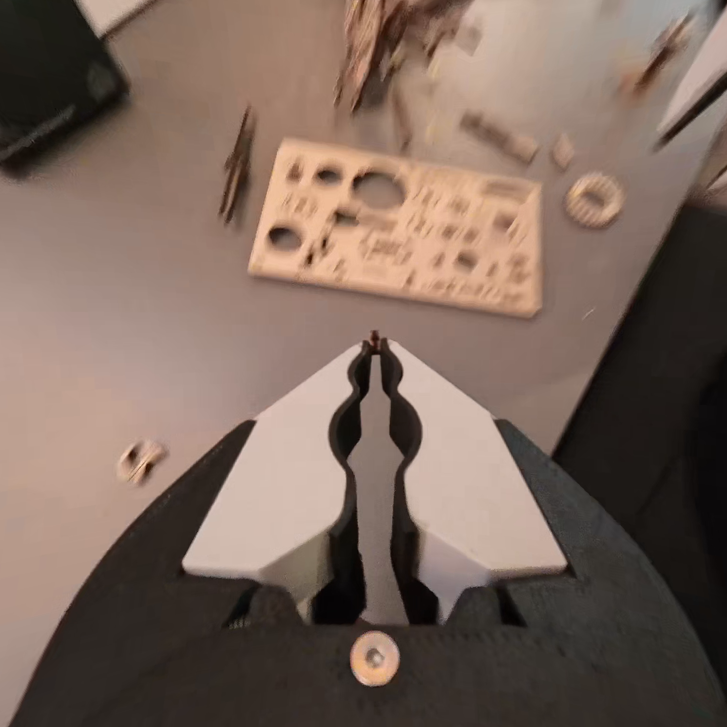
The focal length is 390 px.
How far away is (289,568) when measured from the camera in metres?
0.064

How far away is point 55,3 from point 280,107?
0.118 metres

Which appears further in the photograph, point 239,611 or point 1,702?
point 1,702

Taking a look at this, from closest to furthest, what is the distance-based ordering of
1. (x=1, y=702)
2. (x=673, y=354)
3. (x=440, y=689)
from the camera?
(x=440, y=689) < (x=1, y=702) < (x=673, y=354)

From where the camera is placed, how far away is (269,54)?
0.291m

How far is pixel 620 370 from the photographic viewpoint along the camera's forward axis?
22.4 cm

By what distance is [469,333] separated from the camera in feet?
0.735

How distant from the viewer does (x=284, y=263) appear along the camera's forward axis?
228 millimetres

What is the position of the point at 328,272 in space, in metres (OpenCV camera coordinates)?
(-0.019, -0.051, 0.227)

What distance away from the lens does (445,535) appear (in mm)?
66

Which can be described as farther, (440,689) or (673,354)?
(673,354)

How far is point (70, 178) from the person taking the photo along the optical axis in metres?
0.249

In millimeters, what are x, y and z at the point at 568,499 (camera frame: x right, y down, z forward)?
(39, 26, 72)

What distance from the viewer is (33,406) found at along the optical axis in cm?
20.1

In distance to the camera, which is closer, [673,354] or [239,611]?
[239,611]

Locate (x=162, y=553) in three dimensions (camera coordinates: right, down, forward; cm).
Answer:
(-3.3, 3.2, 6.5)

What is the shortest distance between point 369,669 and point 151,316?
21.6cm

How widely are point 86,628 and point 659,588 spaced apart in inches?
3.34

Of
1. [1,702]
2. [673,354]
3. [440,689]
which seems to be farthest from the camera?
[673,354]

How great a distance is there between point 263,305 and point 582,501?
0.190 m

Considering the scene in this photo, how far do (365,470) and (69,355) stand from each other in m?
0.165

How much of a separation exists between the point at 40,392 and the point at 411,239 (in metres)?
0.214

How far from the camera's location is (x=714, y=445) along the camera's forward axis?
20.1cm
